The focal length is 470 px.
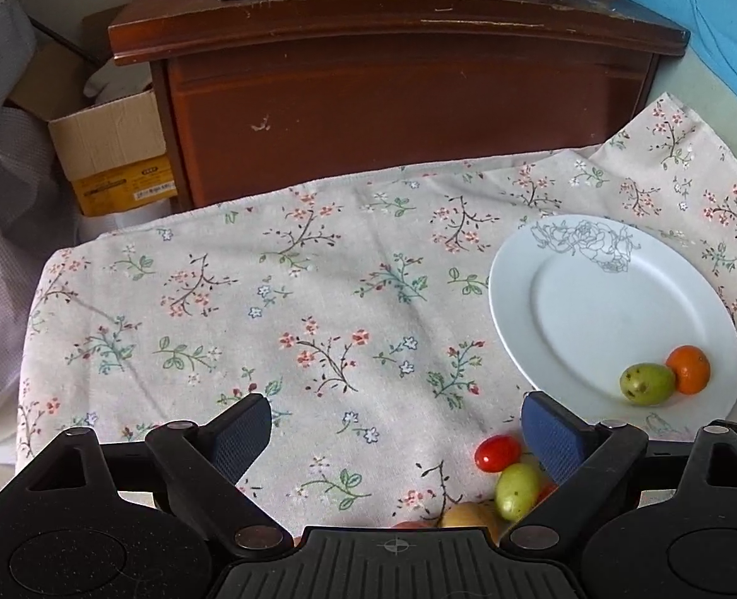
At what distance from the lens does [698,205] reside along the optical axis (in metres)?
0.360

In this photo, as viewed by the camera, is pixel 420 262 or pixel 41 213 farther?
pixel 41 213

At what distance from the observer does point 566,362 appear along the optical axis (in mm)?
272

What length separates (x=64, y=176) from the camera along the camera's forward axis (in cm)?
43.5

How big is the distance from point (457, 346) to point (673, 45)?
14.17 inches

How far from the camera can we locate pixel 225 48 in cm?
26.9

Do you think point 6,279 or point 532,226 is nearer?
point 532,226

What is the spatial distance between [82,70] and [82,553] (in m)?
0.696

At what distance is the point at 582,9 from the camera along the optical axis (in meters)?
0.291

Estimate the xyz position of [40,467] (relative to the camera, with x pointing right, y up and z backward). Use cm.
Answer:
(-6.6, -3.4, -7.3)

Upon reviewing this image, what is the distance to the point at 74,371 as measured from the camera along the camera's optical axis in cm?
25.8

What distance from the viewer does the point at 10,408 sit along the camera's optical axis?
448 mm

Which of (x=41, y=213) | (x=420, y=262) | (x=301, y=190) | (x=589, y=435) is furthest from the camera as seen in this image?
(x=41, y=213)

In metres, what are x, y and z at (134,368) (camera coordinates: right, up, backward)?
(-0.146, -0.044, -0.266)

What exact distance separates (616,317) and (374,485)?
0.204 m

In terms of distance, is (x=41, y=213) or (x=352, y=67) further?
(x=41, y=213)

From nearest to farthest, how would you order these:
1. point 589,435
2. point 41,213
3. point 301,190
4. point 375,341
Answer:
1. point 589,435
2. point 375,341
3. point 301,190
4. point 41,213

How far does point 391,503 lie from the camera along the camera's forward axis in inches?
8.79

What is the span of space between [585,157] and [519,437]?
308 mm

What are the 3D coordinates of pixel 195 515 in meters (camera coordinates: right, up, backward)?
(-0.029, -0.036, -0.069)

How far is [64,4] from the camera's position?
47.8 cm

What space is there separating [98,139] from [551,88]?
43.3 cm

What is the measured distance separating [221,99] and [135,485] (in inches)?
11.04
